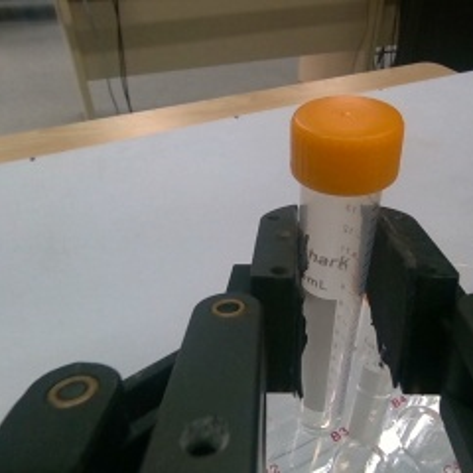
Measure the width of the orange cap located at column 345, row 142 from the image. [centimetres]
1.9 cm
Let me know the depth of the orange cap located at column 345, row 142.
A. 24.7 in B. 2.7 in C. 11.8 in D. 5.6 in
B
